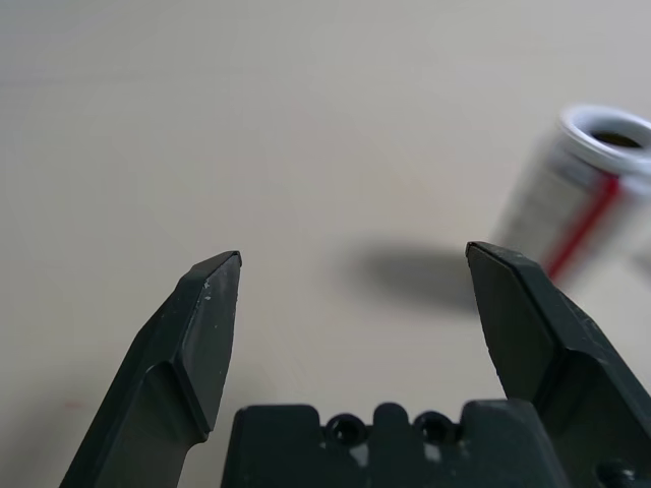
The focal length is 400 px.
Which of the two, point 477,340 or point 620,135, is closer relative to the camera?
point 620,135

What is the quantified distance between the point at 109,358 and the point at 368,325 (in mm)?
152

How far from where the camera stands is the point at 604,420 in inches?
2.84

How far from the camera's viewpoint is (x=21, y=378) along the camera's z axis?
213 mm

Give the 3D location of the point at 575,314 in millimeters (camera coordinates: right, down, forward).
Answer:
(53, 15, 85)

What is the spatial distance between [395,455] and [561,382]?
0.045 meters

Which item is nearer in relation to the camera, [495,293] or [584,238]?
[495,293]

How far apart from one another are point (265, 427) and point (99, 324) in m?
0.219

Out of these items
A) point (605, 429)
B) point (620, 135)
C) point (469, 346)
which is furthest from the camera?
point (469, 346)

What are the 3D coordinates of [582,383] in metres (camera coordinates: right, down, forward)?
(0.050, 0.027, 0.078)

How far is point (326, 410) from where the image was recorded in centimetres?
21.2

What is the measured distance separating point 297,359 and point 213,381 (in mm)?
136

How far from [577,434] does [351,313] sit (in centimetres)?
18.1

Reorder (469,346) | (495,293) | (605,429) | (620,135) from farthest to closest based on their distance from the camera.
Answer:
(469,346) → (620,135) → (495,293) → (605,429)

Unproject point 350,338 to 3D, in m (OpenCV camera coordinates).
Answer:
(0.014, 0.056, 0.244)

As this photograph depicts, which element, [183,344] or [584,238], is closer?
[183,344]

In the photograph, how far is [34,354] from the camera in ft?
0.734

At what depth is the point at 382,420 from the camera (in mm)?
62

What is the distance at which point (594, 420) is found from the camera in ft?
0.245

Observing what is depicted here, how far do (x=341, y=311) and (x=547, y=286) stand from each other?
0.172 m

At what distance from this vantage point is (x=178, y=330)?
89 mm

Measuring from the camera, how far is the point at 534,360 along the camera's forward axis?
3.41 inches

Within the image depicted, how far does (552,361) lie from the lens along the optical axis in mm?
80
